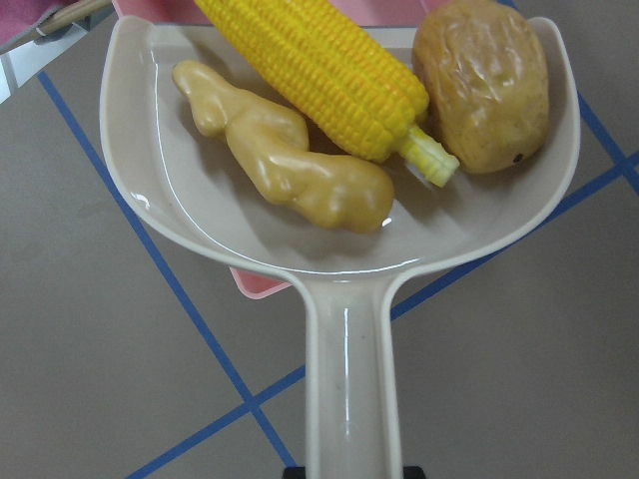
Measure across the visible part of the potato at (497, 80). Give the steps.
Physical span ≈ 4.4 cm
Edge pixels: (430, 95), (547, 70)
Span in pixels = √((547 - 430)² + (95 - 70)²) = 120 px
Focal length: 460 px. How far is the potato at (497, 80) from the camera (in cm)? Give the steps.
Depth = focal length × physical span / span in pixels = 460 × 4.4 / 120 = 16.9 cm
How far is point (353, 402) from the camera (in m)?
0.145
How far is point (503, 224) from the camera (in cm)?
19.0
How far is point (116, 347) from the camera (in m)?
0.461
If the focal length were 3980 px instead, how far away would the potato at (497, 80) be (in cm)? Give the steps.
Depth = focal length × physical span / span in pixels = 3980 × 4.4 / 120 = 145.9 cm
